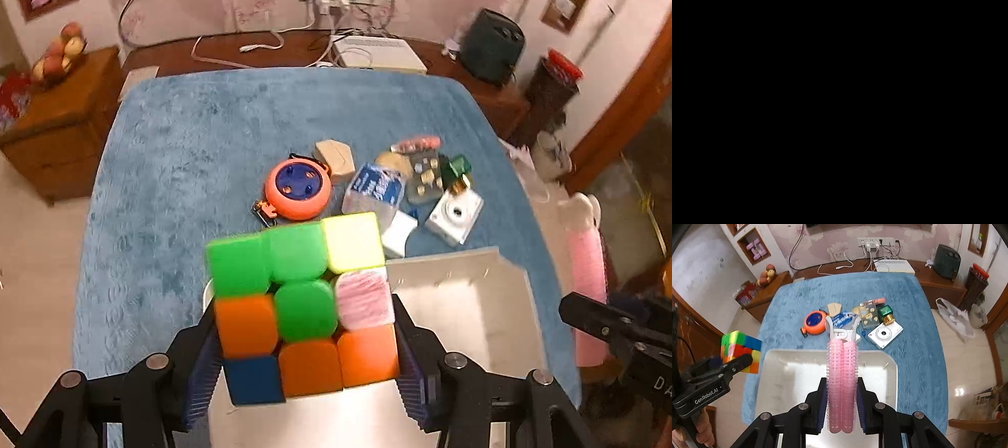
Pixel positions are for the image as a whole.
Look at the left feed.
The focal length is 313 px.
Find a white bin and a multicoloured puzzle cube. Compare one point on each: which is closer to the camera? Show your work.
White bin: pixel (479, 313), depth ~ 32.3 cm
Multicoloured puzzle cube: pixel (303, 313), depth ~ 8.7 cm
Comparison: 8.7 < 32.3
Closer: multicoloured puzzle cube
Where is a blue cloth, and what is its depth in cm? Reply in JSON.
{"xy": [201, 160], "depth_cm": 39.6}
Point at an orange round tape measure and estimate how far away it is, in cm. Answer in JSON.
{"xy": [297, 185], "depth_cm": 35.1}
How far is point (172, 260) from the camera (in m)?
0.330
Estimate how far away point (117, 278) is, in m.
0.313
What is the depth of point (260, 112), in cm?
44.6
